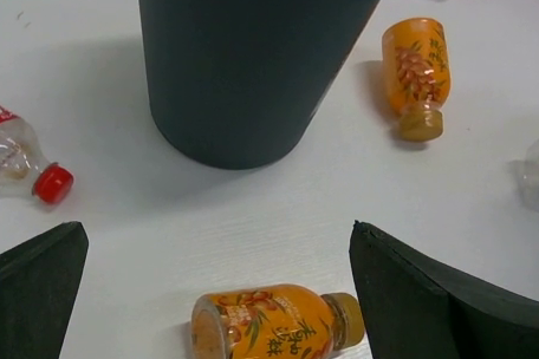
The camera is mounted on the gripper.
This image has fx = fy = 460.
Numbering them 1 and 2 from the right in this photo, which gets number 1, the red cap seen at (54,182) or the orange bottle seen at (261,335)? the orange bottle
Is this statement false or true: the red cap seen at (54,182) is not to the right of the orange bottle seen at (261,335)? true
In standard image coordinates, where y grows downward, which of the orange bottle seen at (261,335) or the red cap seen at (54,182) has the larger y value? the orange bottle
